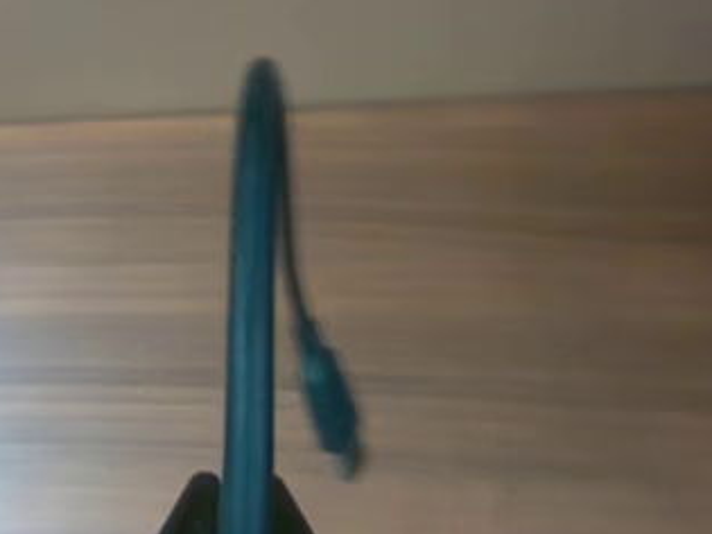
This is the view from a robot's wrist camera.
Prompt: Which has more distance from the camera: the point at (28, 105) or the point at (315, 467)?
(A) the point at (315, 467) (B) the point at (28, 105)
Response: B

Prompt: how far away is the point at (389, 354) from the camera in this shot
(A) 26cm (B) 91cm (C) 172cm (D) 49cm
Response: D

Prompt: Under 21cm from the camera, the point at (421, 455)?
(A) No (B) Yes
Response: A

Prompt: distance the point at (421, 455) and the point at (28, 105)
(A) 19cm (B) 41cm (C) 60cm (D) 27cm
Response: B

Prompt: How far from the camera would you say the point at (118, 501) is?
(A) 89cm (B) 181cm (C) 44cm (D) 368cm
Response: C

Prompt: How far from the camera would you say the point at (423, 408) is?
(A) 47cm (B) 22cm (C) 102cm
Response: A

